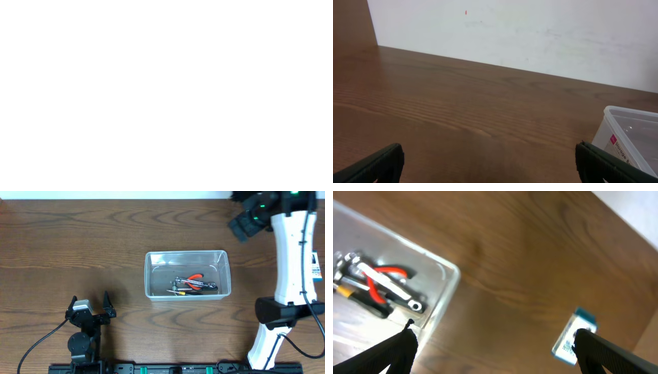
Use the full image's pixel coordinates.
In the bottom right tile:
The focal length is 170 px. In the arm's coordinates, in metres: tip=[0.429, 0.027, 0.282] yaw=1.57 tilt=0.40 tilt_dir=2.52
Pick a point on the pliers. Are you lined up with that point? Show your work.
Pliers: at (371, 288)
Going straight down, the gripper lands at: (464, 283)
Gap right in the picture: about -0.182 m
Gap up in the picture: about -0.005 m
Picture right, in the arm's axes = (cos(yaw), sin(yaw)) = (cos(1.57), sin(1.57)) = (0.001, 1.000)
Picture up, in the arm's axes = (-sin(yaw), cos(yaw)) = (-1.000, 0.001)
Move = gap right * picture right + gap up * picture up = -0.182 * (0.001, 1.000) + (-0.005) * (-1.000, 0.001) = (0.005, -0.182) m
New position = tip + move = (0.429, 0.027) + (0.005, -0.182) = (0.434, -0.155) m
Length of the move = sqrt(0.005^2 + (-0.182)^2) = 0.182 m
Lined up (within 0.02 m)? 0.182 >= 0.02, so no
